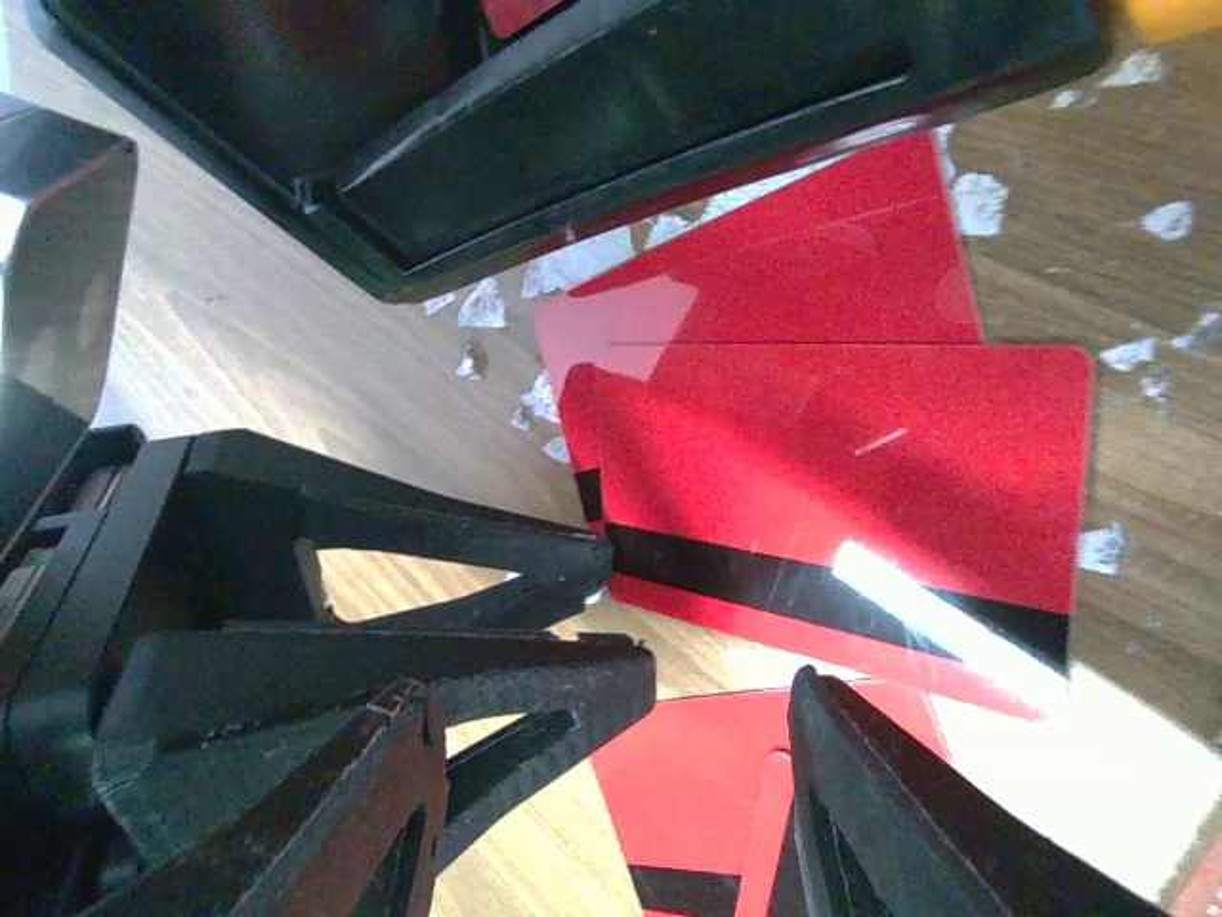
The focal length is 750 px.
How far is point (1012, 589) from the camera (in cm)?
10.7
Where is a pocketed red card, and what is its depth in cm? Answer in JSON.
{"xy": [923, 469], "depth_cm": 11.2}
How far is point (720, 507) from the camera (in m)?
0.138
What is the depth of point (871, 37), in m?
0.071
